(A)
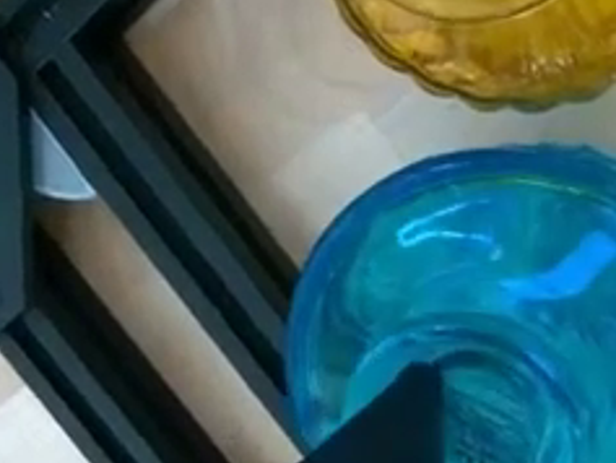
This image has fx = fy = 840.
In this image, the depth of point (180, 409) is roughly 9.4 inches.
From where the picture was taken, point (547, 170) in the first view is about 4.8 inches away.
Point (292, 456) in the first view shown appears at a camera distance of 9.1 inches.
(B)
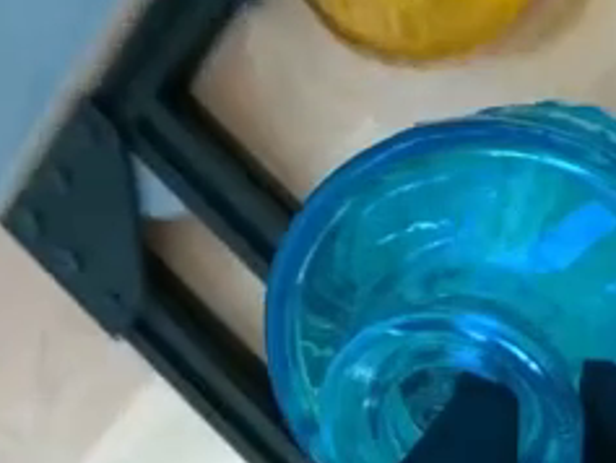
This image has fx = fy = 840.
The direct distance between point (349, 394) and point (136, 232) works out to 7.5 inches.
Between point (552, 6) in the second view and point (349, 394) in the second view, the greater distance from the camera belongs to point (552, 6) in the second view.
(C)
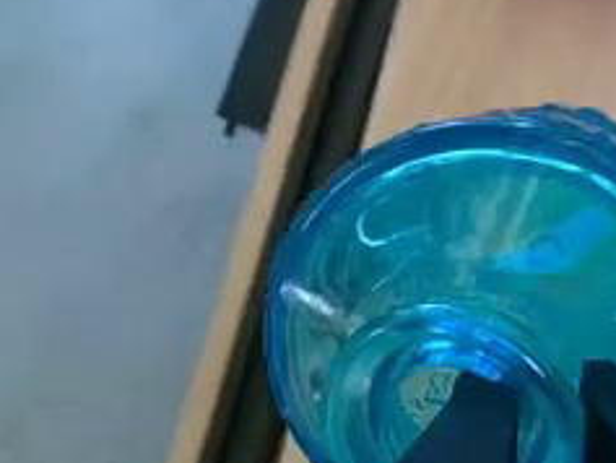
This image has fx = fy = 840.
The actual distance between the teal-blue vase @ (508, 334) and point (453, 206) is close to 0.8 inches.
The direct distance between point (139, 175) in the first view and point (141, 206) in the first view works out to 0.3 inches.
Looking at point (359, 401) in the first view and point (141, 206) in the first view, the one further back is point (141, 206) in the first view.
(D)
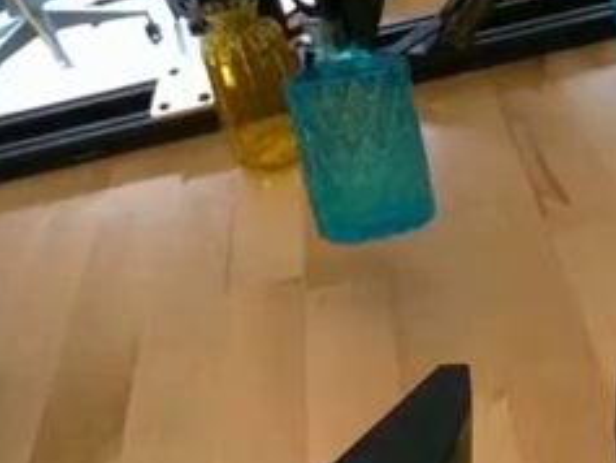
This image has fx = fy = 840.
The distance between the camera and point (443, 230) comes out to 19.0 inches.
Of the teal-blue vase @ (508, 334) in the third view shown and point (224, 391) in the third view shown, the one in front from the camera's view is the teal-blue vase @ (508, 334) in the third view shown.
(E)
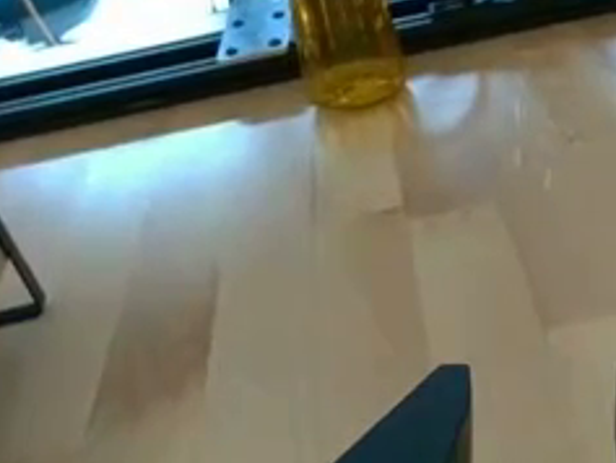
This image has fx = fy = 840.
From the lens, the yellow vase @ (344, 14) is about 19.7 inches away.
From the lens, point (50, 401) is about 14.7 inches away.
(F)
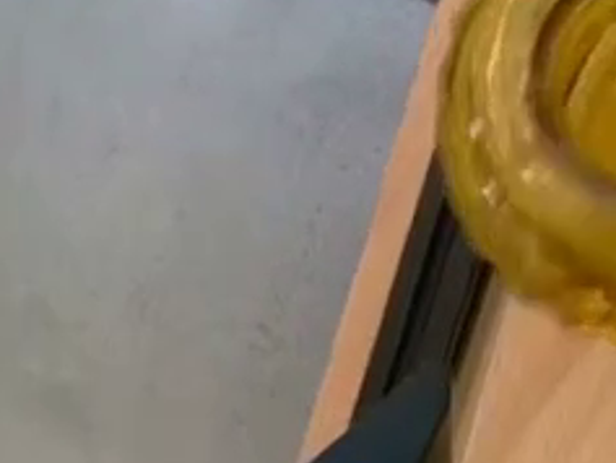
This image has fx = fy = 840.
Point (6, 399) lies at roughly 56.3 inches from the camera.
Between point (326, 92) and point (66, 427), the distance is 26.3 inches.
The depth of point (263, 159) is 47.3 inches.
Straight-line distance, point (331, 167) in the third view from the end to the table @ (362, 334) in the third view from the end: 3.6 inches.
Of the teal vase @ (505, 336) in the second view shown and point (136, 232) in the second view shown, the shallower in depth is the teal vase @ (505, 336) in the second view shown.
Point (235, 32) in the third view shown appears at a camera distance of 47.9 inches.
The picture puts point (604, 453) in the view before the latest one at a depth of 10.7 inches.
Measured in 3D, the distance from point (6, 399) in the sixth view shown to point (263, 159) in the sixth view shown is 23.5 inches.
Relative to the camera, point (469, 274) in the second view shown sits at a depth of 4.4 inches.
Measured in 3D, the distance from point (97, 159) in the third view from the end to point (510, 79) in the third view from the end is 12.1 inches.
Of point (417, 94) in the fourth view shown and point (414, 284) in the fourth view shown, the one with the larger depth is point (417, 94) in the fourth view shown.
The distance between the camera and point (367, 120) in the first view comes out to 8.0 inches.
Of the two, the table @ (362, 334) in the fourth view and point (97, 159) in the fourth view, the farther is point (97, 159) in the fourth view.
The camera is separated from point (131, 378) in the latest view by 51.9 inches.
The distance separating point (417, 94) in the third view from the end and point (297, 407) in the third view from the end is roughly 11.1 inches.
